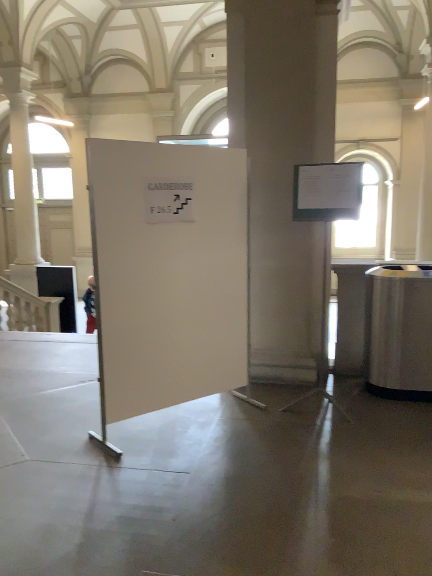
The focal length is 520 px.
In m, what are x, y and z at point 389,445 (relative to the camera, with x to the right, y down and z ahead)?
(1.11, 1.00, 3.32)

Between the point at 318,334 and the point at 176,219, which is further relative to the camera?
the point at 318,334

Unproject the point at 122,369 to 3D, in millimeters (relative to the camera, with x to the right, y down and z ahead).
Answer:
(-610, 530, 3414)

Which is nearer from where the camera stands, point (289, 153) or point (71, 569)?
point (71, 569)

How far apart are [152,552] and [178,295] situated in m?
1.73

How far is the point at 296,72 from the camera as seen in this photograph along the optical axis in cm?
423

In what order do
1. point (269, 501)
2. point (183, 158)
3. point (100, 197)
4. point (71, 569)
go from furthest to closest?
point (183, 158) → point (100, 197) → point (269, 501) → point (71, 569)

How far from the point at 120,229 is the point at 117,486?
152 centimetres

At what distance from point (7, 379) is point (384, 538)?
349 centimetres

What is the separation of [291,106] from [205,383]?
7.59 ft

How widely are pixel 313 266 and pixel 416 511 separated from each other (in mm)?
2237

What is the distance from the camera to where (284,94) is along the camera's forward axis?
4237 mm

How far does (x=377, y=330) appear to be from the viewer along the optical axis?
4121 millimetres

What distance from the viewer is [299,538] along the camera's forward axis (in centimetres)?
240

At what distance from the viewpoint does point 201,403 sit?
4.05 metres

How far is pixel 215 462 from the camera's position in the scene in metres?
3.15

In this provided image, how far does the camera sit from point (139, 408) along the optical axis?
3.57m

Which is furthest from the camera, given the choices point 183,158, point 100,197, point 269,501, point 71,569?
point 183,158

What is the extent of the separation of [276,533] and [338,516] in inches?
13.5

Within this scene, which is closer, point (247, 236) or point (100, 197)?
point (100, 197)

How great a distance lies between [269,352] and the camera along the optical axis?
15.0 ft

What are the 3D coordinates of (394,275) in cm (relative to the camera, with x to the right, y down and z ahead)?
(139, -9, 407)

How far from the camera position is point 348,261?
4.95 meters
